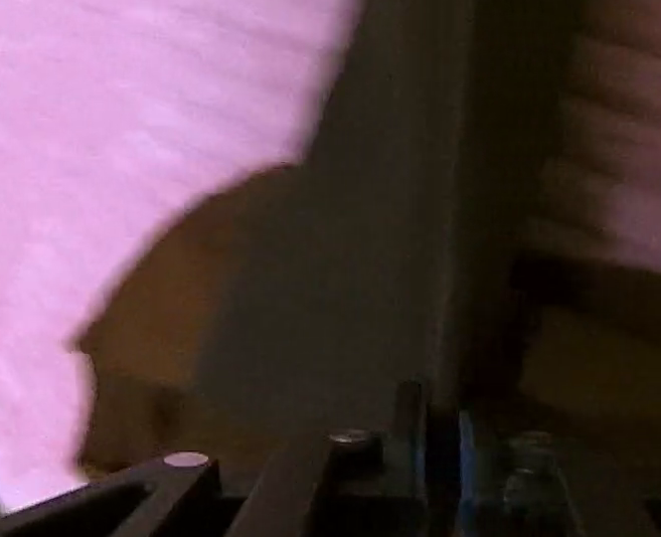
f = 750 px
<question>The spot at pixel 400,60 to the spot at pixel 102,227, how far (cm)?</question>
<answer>21.9</answer>
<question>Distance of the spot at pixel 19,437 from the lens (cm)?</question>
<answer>44.7</answer>
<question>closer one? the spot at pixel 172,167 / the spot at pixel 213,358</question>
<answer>spot at pixel 213,358</answer>
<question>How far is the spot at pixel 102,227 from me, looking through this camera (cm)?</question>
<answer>37.9</answer>
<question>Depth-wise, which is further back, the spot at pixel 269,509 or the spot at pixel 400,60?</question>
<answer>spot at pixel 400,60</answer>
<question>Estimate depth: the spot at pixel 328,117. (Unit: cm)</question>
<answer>23.7</answer>
